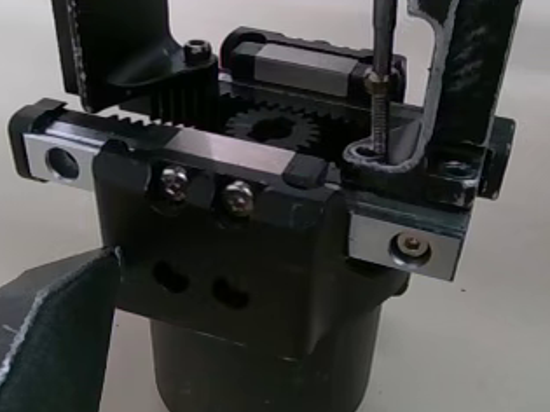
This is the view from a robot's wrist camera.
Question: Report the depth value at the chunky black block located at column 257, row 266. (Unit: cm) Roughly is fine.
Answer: 10 centimetres, roughly.

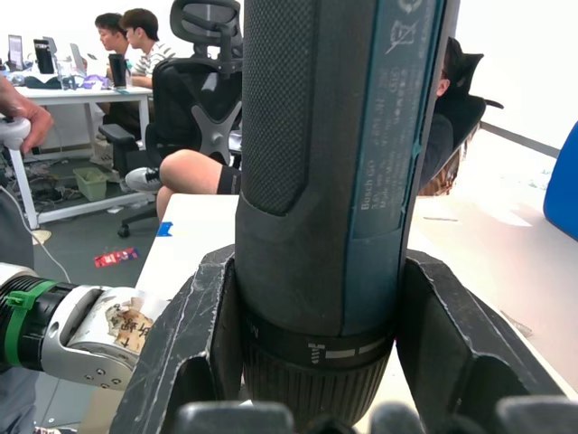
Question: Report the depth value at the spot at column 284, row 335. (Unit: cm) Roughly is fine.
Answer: 7 centimetres, roughly.

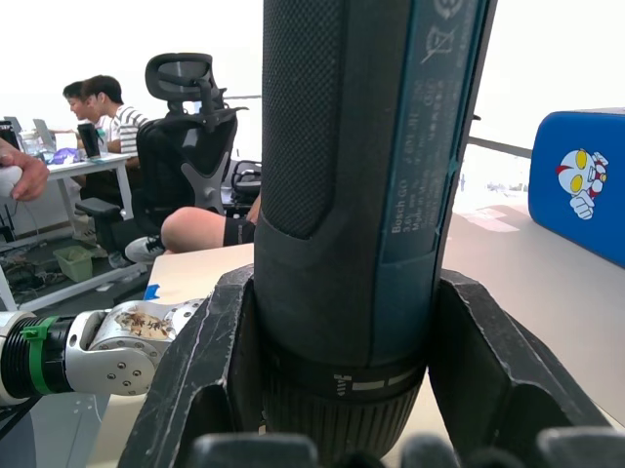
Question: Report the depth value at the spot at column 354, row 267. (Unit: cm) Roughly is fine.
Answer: 6 centimetres, roughly.

